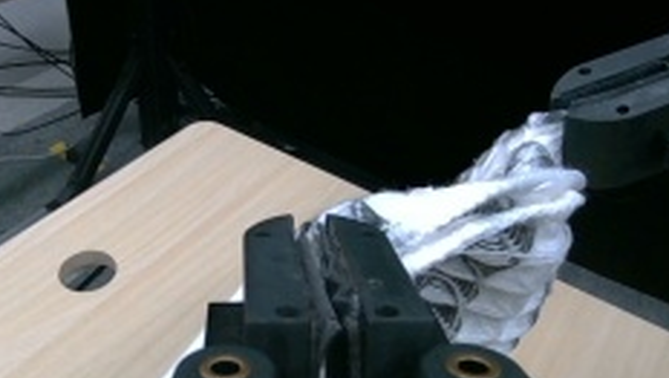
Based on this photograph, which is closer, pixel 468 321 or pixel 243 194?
pixel 468 321

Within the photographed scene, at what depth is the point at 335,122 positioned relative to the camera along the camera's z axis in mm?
1411

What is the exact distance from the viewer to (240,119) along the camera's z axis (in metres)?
1.558

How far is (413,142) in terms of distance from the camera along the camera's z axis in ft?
4.357

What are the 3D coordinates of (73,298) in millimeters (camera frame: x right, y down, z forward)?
(-215, 90, 491)

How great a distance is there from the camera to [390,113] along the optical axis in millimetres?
1322

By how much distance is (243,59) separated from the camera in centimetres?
145.8

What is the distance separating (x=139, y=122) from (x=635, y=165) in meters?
1.581

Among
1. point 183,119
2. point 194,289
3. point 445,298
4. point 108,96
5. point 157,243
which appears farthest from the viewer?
point 183,119

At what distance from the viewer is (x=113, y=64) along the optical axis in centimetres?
149.0

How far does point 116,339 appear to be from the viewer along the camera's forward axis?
1.524 feet

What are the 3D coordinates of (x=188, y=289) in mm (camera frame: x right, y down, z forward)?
(-123, 85, 513)

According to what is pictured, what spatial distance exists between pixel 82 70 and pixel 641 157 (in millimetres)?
1492

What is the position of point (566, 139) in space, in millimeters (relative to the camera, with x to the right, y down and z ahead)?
(56, -12, 161)

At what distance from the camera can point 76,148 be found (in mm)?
1624

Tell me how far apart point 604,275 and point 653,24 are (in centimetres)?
49.4

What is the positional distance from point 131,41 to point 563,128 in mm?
1425

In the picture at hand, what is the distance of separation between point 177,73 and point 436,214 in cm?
147.9

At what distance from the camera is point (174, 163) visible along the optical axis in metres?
0.646

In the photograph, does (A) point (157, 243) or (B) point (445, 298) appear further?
(A) point (157, 243)

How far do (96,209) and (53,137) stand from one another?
123.2 cm

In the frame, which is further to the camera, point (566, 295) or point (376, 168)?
point (376, 168)

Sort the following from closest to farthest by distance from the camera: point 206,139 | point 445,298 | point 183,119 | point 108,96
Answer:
point 445,298 < point 206,139 < point 108,96 < point 183,119
